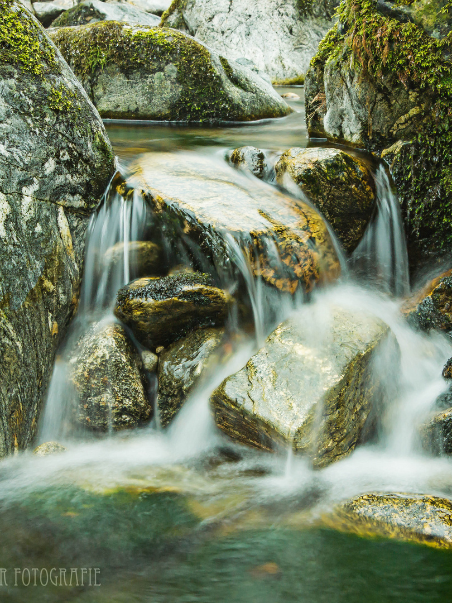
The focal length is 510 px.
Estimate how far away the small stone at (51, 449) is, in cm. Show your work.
Edge pixels: (33, 452), (65, 447)
True size ≈ 24.7 cm
Size in the image = √((65 - 33)² + (452 - 447)²) = 32 px
Distance = focal length · true size / size in the image = 510 · 24.7 / 32 = 393.7 cm
